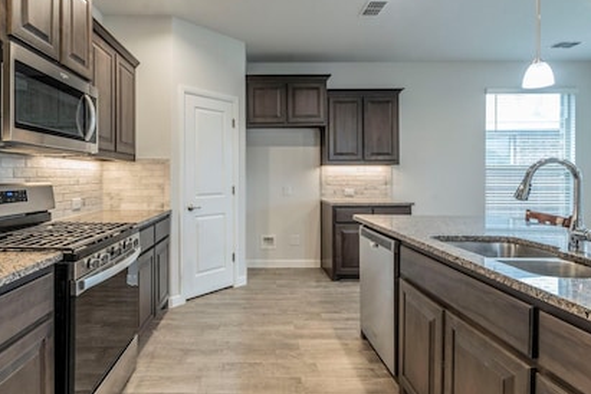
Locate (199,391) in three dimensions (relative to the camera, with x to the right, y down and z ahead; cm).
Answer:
(-56, 111, 223)

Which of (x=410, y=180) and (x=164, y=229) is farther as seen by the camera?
(x=410, y=180)

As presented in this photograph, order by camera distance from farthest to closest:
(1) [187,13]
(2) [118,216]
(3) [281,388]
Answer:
(1) [187,13]
(2) [118,216]
(3) [281,388]

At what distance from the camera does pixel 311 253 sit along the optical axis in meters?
5.45

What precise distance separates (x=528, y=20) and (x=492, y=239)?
309 cm

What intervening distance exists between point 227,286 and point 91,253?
2734mm

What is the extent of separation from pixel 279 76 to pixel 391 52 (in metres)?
1.44

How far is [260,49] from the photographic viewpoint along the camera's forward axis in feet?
15.6

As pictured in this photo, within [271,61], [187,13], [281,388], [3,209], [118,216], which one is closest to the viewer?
[3,209]

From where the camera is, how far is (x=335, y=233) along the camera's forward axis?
477cm

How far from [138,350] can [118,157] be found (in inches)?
58.2

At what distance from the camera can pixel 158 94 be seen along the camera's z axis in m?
3.66

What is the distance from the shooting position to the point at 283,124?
16.3ft

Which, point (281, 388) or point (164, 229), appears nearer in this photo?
point (281, 388)

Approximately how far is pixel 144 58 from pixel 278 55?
1.90 meters

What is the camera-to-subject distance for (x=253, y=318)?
343 cm

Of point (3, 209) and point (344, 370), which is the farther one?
point (344, 370)

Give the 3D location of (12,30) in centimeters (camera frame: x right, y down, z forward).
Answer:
(-114, -67, 146)

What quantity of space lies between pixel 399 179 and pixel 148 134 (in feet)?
11.2

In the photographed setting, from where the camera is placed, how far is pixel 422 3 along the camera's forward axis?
3756 mm

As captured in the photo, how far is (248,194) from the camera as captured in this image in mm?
5288

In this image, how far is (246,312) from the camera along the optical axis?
11.7 ft

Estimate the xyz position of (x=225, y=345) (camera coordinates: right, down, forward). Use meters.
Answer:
(-0.52, 1.07, 2.85)
